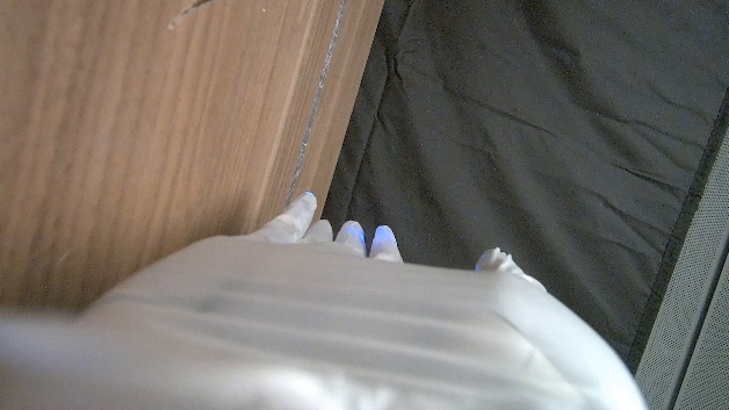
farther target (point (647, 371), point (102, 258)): point (647, 371)
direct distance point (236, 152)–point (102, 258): 92 mm
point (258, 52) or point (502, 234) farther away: point (502, 234)
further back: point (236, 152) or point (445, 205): point (445, 205)
